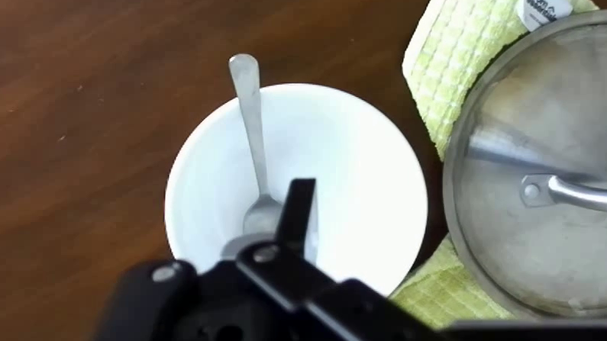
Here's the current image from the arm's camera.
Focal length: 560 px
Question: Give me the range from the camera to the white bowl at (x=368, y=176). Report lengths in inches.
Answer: 11.9 in

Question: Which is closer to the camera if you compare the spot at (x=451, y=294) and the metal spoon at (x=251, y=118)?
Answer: the metal spoon at (x=251, y=118)

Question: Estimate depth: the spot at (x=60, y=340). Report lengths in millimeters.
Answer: 349 mm

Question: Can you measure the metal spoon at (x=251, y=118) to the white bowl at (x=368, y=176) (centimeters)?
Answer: 7.0 cm

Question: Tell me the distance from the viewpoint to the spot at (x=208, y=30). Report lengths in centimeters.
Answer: 30.7 cm

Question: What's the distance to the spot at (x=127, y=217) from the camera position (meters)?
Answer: 0.331 m

